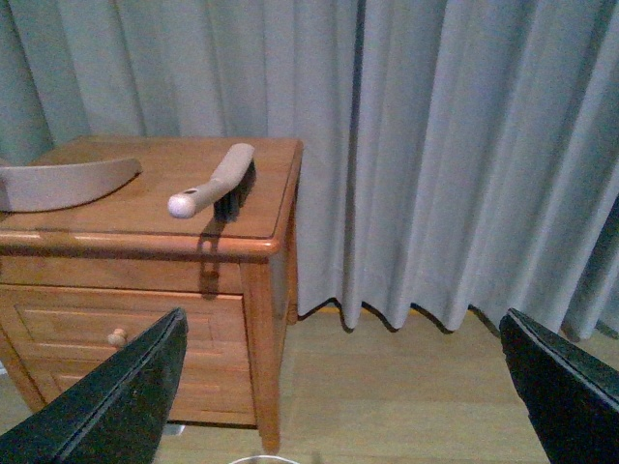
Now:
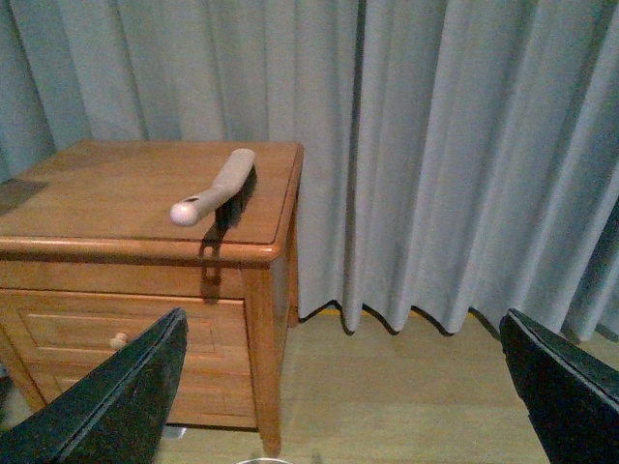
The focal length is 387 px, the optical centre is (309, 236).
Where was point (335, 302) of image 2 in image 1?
[334, 299]
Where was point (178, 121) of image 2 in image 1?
[177, 118]
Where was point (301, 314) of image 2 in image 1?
[300, 312]
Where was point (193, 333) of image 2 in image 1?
[192, 330]
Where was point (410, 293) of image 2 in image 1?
[410, 291]
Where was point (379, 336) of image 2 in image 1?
[379, 334]
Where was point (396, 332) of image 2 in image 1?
[395, 329]
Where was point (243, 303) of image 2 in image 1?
[241, 298]
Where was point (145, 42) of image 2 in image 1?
[144, 38]
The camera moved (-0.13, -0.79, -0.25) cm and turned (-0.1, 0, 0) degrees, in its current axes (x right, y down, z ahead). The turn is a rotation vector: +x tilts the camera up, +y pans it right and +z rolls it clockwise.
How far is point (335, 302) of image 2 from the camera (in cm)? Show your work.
Match in image 1: (334, 299)
Lens distortion: small
With the camera's turn undone = (334, 299) rotated by (0.1, 0, 0) degrees = (334, 298)
Parallax in y = 298 - 302 = -4 px, too small to triangulate
Depth by eye ≈ 111.2 cm
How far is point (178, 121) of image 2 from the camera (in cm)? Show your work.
Match in image 1: (177, 118)
Lens distortion: small
With the camera's turn undone = (177, 118) rotated by (0.1, 0, 0) degrees = (177, 117)
Parallax in y = 117 - 121 = -4 px, too small to triangulate
Depth by eye ≈ 80.5 cm
